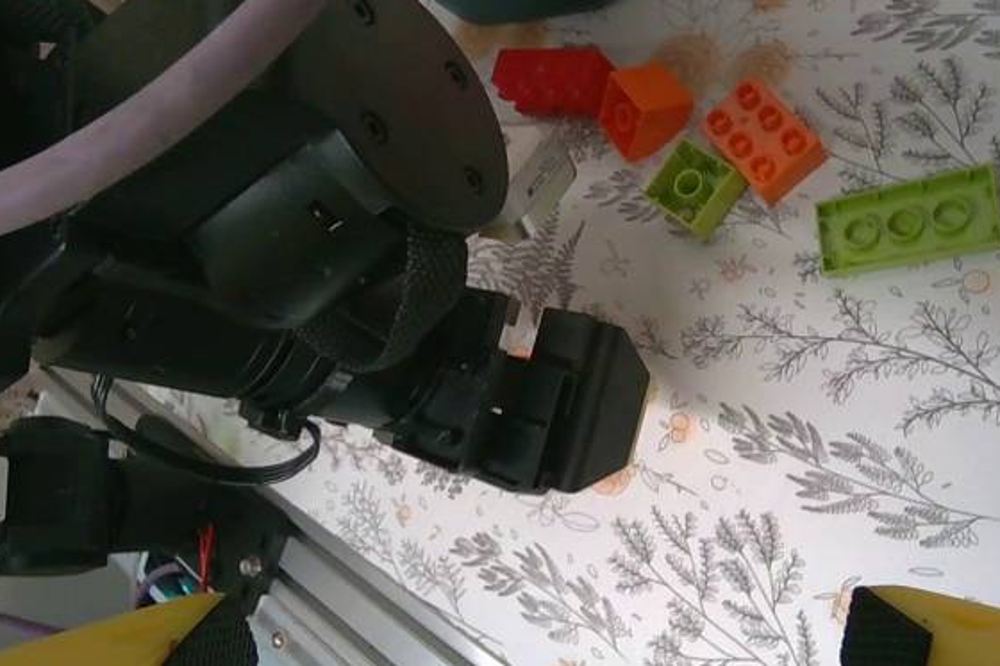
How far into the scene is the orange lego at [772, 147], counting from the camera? 29.8cm
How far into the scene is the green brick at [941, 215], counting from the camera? 26.6cm
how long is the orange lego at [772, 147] 5.0cm
